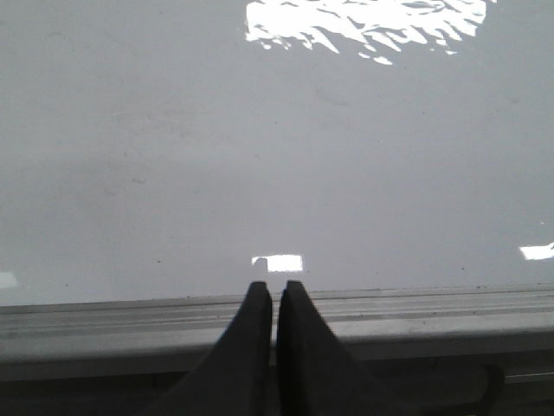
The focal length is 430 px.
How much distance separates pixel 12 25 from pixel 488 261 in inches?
9.69

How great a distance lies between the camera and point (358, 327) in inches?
6.90

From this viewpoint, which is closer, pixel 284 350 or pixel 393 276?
pixel 284 350

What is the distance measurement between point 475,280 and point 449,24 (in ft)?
0.429

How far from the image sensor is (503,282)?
19.7 centimetres

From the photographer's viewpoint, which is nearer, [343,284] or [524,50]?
[343,284]

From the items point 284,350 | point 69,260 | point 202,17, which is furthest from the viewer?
point 202,17

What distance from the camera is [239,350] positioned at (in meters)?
0.078

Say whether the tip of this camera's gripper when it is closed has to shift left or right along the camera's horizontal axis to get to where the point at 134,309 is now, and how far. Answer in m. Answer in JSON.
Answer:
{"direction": "left", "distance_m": 0.055}

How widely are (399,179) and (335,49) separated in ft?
0.243

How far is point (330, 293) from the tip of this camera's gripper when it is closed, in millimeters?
70

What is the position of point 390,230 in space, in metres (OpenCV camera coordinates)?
(0.053, 0.019, 0.201)

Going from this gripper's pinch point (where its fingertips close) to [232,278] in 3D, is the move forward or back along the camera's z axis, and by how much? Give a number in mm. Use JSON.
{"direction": "forward", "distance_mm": 63}

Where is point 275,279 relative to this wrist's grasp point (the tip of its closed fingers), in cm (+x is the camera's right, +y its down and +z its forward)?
(0.0, 0.4, 6.4)

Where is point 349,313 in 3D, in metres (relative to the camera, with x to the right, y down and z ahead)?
(0.030, 0.051, 0.179)

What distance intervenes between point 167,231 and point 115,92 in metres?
0.070

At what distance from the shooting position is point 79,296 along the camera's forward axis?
169 mm

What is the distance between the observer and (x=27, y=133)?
0.614 ft

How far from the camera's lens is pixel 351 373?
0.073 m

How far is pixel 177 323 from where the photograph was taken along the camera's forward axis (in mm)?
165

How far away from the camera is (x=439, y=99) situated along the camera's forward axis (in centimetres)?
22.1

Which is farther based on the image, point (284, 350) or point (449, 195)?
point (449, 195)

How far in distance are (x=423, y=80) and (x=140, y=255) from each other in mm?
162

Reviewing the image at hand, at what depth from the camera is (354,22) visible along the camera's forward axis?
22.2cm

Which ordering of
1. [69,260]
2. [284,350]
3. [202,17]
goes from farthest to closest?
[202,17] → [69,260] → [284,350]

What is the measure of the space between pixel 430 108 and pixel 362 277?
0.314ft

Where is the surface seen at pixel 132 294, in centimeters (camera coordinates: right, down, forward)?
(-5.8, 4.1, 17.2)
